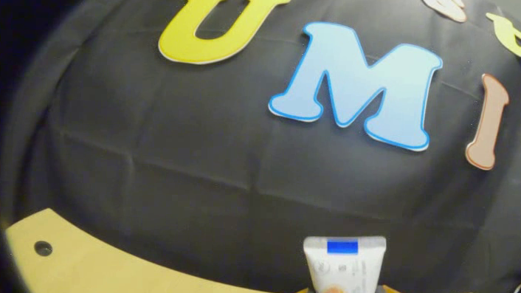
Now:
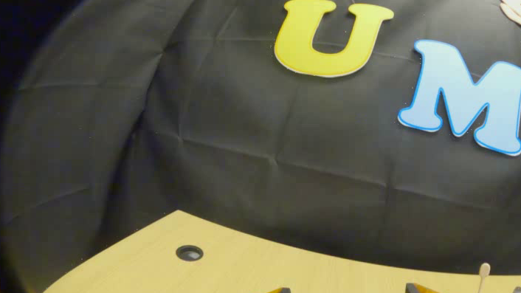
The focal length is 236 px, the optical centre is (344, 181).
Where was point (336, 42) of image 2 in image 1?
[220, 28]
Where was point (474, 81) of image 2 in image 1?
[369, 64]
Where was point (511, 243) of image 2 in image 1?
[425, 262]
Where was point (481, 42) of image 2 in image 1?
[388, 26]
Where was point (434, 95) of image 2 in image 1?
[316, 79]
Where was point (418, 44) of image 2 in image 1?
[309, 26]
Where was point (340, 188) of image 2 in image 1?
[195, 192]
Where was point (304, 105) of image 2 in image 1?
[168, 94]
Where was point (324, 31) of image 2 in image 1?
[213, 18]
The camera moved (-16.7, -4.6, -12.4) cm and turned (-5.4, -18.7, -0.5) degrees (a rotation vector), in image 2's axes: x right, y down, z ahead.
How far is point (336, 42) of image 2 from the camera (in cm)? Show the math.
Match in image 1: (220, 28)
Lens distortion: too large to triangulate
Estimated depth ≈ 64.5 cm
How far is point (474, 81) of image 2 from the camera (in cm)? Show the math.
Match in image 1: (369, 64)
Lens distortion: too large to triangulate
Estimated depth ≈ 62.7 cm
